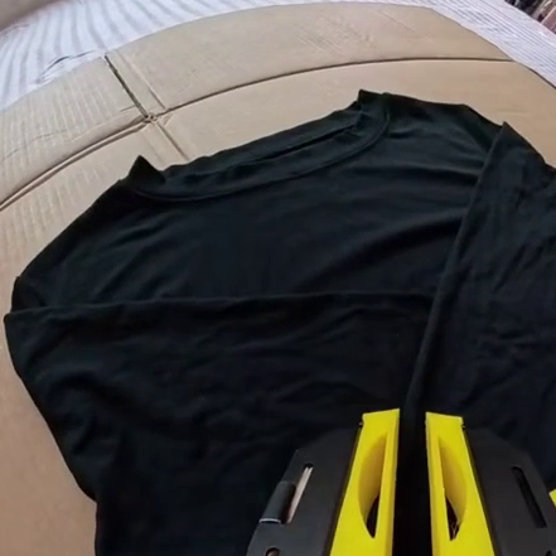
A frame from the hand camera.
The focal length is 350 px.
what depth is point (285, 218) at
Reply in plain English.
The camera is separated from point (285, 218) by 37.7 cm.
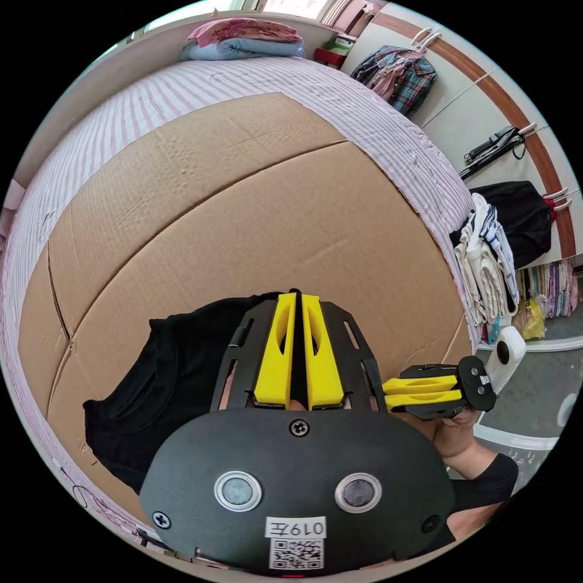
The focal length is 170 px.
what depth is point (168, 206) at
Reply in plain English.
The camera is separated from point (168, 206) by 24.8 cm.
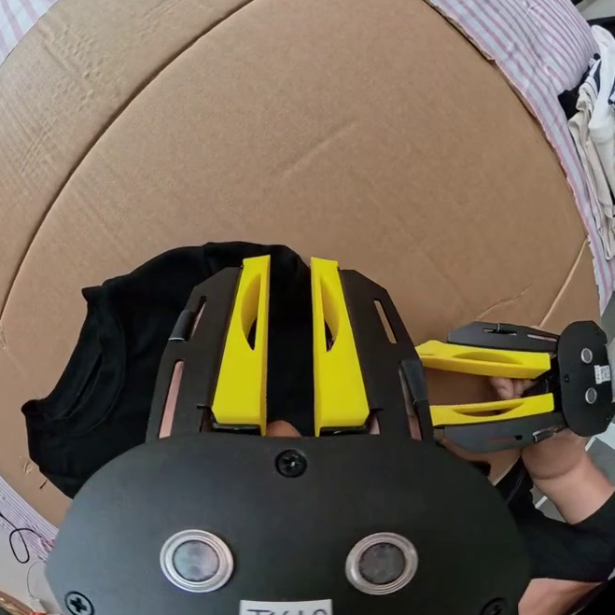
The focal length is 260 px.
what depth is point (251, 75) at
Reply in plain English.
The camera is separated from point (251, 75) by 22.1 cm.
